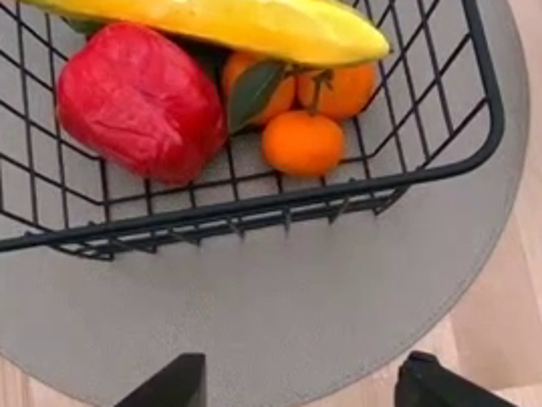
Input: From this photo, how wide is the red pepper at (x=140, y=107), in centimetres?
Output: 8.6 centimetres
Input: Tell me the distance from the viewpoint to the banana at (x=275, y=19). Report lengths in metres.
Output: 0.304 metres
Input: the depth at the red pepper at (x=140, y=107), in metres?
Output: 0.320 metres
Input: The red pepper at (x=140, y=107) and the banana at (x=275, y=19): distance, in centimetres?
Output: 7.7 centimetres
